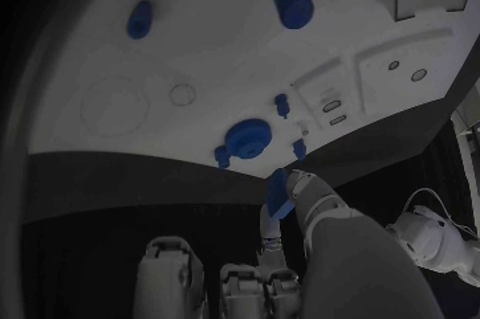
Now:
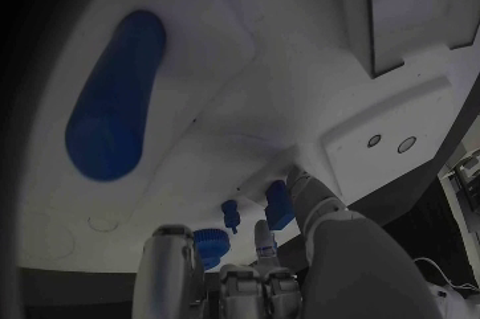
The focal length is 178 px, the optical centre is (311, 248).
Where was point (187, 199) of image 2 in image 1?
[255, 84]
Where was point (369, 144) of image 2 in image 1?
[390, 67]
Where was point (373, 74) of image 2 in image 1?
[396, 19]
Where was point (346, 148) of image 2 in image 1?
[373, 68]
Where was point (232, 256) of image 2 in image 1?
[266, 156]
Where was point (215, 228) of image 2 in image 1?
[263, 119]
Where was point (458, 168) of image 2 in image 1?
[475, 129]
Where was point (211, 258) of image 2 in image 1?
[255, 147]
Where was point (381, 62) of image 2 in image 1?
[401, 13]
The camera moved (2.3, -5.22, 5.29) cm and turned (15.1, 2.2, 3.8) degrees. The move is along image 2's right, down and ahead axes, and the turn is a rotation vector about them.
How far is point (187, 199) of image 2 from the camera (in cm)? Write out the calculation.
In image 1: (255, 84)
Lens distortion: too large to triangulate
Depth ≈ 10.7 cm
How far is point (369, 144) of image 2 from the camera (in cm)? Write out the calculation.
In image 1: (390, 67)
Lens distortion: too large to triangulate
Depth ≈ 14.0 cm
